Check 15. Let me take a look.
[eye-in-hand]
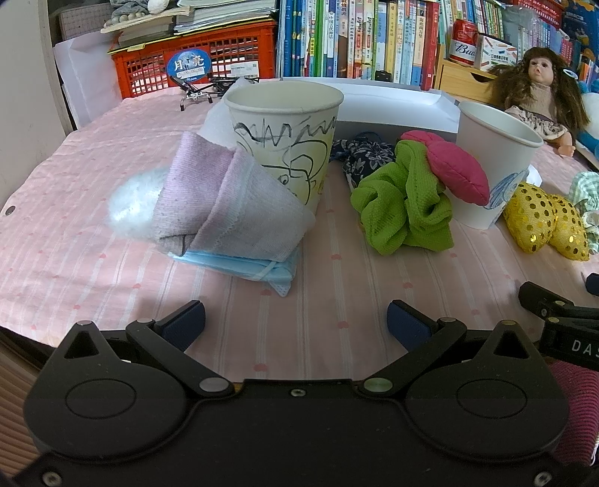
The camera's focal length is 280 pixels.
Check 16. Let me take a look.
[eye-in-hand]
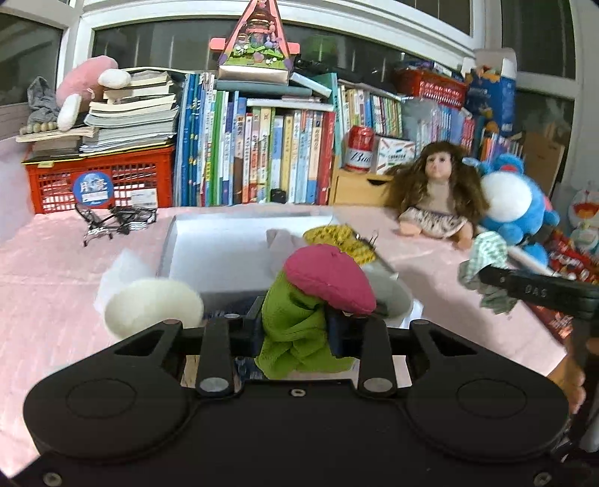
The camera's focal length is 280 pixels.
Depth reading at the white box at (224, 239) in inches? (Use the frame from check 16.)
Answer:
17.6 inches
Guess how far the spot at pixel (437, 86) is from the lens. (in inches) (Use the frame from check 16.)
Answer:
25.7 inches
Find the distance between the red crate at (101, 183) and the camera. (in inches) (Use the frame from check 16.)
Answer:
18.8 inches
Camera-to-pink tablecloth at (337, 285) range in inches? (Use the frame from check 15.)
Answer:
6.4 inches
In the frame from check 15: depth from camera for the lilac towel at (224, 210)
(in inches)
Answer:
5.0 inches
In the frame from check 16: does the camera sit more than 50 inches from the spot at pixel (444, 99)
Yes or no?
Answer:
no
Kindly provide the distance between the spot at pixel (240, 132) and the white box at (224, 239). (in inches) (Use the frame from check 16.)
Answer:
10.3 inches
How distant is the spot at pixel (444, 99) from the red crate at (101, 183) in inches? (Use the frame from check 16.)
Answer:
36.2 inches
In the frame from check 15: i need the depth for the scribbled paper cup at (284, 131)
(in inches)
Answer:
5.7 inches
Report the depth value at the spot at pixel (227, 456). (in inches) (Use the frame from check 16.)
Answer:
1.5 inches
